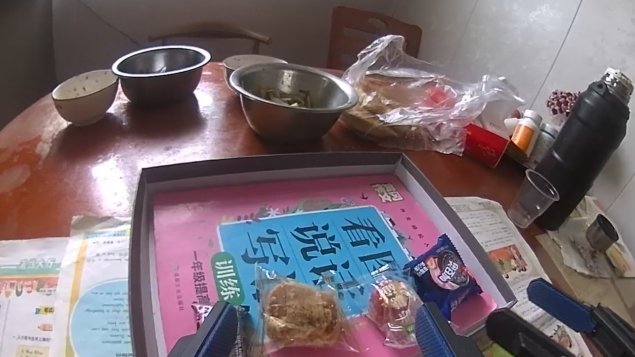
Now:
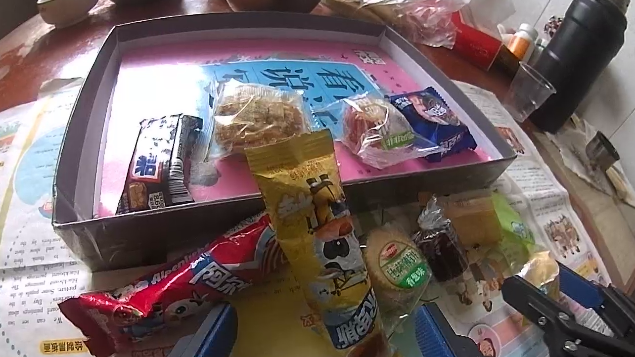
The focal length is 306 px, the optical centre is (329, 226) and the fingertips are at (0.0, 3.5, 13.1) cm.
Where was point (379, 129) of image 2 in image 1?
[402, 321]
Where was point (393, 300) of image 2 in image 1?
out of view
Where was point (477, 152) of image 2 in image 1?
[483, 296]
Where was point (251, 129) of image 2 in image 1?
[299, 332]
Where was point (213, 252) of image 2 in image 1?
out of view
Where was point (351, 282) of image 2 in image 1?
out of view
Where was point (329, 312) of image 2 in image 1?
out of view
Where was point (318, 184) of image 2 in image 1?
out of view
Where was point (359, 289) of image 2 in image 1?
out of view
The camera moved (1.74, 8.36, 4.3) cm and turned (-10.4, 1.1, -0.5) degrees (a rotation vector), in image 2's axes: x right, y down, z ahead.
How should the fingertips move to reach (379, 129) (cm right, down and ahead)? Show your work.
In image 1: (402, 321)
Lens distortion: too large to triangulate
Depth: about 16.9 cm
Right of the camera: about 2.9 cm
Down from the camera: about -5.6 cm
Offset = (right, down, depth) - fingertips = (2.9, -5.6, 16.9) - (0.0, 3.5, 13.1) = (2.9, -9.1, 3.8) cm
Would closing now pinch that exact spot? no
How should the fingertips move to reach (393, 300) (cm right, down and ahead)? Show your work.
In image 1: out of view, so can't triangulate
Depth: about 13.3 cm
Right of the camera = (x - centre x) * depth / focal length = (393 - 329) * 13.3 / 306 = 2.8 cm
Down from the camera = (y - centre y) * depth / focal length = (300 - 226) * 13.3 / 306 = 3.2 cm
Offset = (right, down, depth) - fingertips = (2.8, 3.2, 13.3) - (0.0, 3.5, 13.1) = (2.8, -0.3, 0.2) cm
Would closing now pinch that exact spot? maybe
